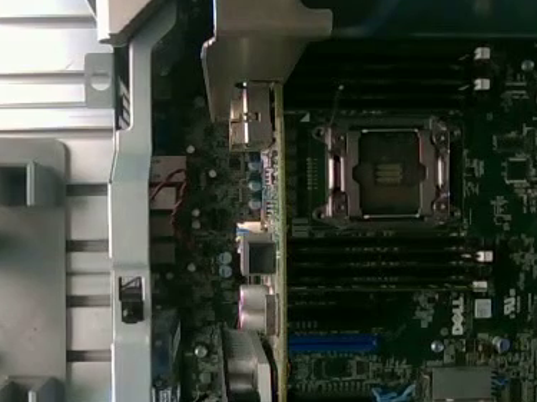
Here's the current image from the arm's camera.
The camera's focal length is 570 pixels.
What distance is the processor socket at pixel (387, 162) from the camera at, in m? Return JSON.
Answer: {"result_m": 0.384}
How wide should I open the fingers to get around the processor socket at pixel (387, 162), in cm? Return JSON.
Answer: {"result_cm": 8.3}
